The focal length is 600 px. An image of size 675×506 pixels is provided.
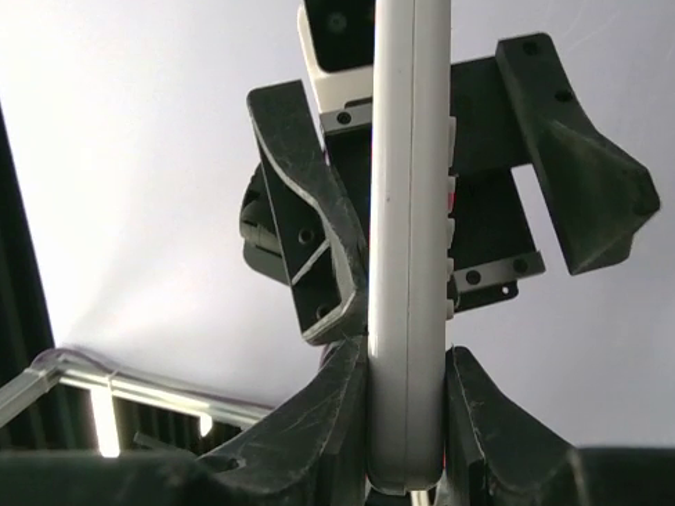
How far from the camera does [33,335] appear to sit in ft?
8.04

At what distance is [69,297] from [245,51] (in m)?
0.47

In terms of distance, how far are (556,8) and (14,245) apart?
224.9cm

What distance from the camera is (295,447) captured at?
80 millimetres

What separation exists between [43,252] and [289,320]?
1.194ft

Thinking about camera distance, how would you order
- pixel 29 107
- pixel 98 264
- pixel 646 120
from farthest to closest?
pixel 98 264 → pixel 29 107 → pixel 646 120

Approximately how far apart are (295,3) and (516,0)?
222mm

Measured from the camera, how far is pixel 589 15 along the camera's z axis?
54.3cm

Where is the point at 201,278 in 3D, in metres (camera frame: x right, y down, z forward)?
(-0.176, 0.035, 0.821)

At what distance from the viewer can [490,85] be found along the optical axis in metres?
0.24

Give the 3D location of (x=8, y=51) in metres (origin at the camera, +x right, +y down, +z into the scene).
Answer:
(-0.378, -0.234, 0.766)

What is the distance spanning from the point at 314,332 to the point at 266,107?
0.290 ft

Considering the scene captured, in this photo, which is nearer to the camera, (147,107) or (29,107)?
(147,107)

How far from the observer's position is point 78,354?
3.149 ft

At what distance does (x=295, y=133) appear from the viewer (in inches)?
8.68

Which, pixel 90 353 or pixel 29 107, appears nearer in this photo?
pixel 29 107

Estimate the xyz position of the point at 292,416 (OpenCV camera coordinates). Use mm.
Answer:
(-7, 25, 92)

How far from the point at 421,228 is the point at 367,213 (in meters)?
0.12

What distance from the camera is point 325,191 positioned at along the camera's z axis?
0.19 m

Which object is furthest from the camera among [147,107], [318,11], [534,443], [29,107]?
[29,107]

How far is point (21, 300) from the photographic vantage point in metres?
2.39

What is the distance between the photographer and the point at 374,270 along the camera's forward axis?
0.13 m

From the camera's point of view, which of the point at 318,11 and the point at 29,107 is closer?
the point at 318,11
